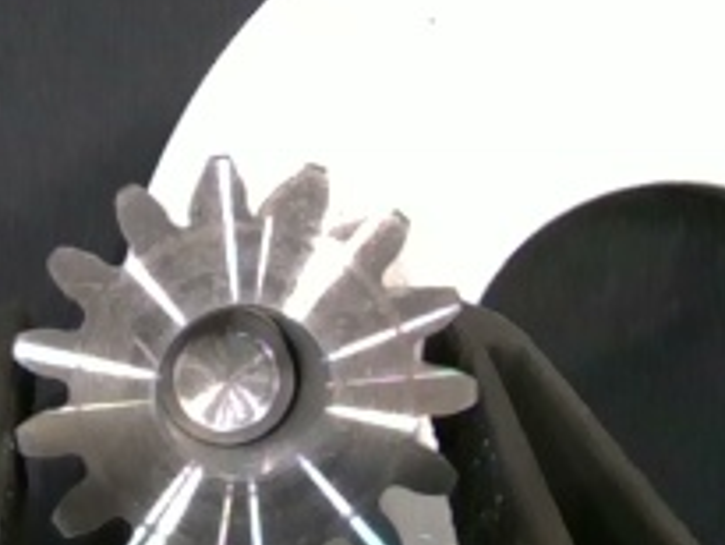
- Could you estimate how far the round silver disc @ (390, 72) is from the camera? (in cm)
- ~14.4 centimeters
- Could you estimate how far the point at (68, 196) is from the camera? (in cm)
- ~15.0 centimeters
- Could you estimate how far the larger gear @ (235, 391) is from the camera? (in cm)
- ~10.5 centimeters
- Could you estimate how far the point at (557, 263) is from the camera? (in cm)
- ~15.4 centimeters
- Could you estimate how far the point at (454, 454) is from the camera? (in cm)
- ~11.3 centimeters
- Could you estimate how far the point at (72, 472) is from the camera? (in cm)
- ~14.0 centimeters
